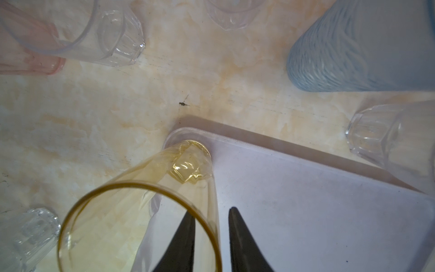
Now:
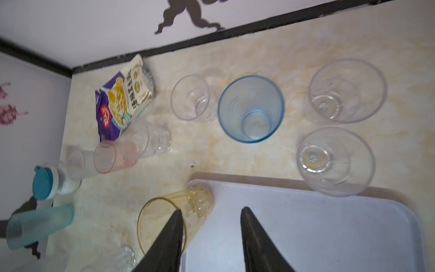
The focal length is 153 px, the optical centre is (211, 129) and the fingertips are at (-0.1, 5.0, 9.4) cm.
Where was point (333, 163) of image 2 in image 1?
[395, 144]
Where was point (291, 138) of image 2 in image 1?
[354, 97]
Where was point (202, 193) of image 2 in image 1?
[200, 153]
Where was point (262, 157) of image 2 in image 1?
[303, 115]
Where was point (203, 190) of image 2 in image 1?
[200, 149]
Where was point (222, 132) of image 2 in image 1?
[251, 56]
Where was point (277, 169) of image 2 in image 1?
[319, 137]
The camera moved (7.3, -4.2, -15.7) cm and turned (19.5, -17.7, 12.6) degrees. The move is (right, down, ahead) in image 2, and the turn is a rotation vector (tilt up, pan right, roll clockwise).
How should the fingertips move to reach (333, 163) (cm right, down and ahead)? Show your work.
In image 1: (395, 144)
Lens distortion: small
With the camera's turn undone = (395, 144) rotated by (-19.5, 17.7, -12.6) degrees = (619, 148)
Disparity in x = 619 - 333 = 286 px
Pixels from centre = 619 - 211 = 408 px
Depth = (focal length * move right - pixels from centre * move ahead) / disparity = (153 * 7.3 - 408 * (-15.7)) / 286 = (1116.9 - (-6405.6)) / 286 = 7522.5 / 286 = 26.3 cm
Right of the camera ≈ 21.2 cm
Down from the camera ≈ 5.6 cm
From the fingertips = (right, down, depth) - fingertips = (21.2, 5.6, 26.3) - (-0.1, 5.0, 9.4) = (21.3, 0.6, 16.9) cm
Between the fingers? no
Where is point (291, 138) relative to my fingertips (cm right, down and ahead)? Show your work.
In image 1: (354, 97)
Lens distortion: small
With the camera's turn undone = (354, 97) rotated by (-19.5, 17.7, -12.6) degrees = (456, 99)
Disparity in x = 456 - 291 = 165 px
Pixels from centre = 456 - 211 = 245 px
Depth = (focal length * move right - pixels from centre * move ahead) / disparity = (153 * 7.3 - 245 * (-15.7)) / 165 = (1116.9 - (-3846.5)) / 165 = 4963.4 / 165 = 30.1 cm
Right of the camera = (x - centre x) * depth / focal length = (291 - 211) * 30.1 / 153 = 15.7 cm
Down from the camera = (y - centre y) * depth / focal length = (138 - 129) * 30.1 / 153 = 1.8 cm
From the fingertips = (right, down, depth) - fingertips = (15.7, 1.8, 30.1) - (-0.1, 5.0, 9.4) = (15.8, -3.2, 20.7) cm
Between the fingers? no
